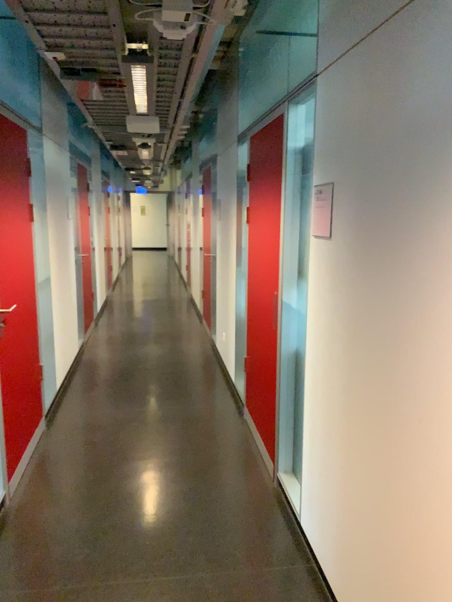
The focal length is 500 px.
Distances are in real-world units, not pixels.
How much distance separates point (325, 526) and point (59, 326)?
9.48 feet

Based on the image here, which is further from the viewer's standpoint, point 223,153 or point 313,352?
point 223,153

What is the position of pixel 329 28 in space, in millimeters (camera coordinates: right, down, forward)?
(400, -1020, 1930)

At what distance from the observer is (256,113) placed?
4.09m

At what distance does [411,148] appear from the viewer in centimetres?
133

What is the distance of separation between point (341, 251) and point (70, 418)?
282 centimetres

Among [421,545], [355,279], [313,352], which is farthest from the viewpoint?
[313,352]

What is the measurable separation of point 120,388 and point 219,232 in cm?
172

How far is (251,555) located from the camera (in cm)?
235

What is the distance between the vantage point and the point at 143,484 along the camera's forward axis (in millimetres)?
2938

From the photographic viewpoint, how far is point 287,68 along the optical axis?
3.95m

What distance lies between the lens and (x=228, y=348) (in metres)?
4.58

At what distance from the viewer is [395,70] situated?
4.68 ft

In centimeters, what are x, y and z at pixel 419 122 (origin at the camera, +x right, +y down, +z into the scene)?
(50, -44, 129)

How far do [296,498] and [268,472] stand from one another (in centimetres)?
58

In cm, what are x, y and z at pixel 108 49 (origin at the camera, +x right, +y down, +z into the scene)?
(-53, -111, 229)

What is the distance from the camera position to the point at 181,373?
4.93 metres

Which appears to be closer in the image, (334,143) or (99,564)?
(334,143)

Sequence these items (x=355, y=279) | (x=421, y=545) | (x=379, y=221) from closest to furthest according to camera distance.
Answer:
(x=421, y=545) < (x=379, y=221) < (x=355, y=279)

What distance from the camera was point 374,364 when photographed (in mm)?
1590

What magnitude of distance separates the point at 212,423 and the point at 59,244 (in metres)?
1.96

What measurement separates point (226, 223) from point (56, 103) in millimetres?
1741

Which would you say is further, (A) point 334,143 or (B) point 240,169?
(B) point 240,169
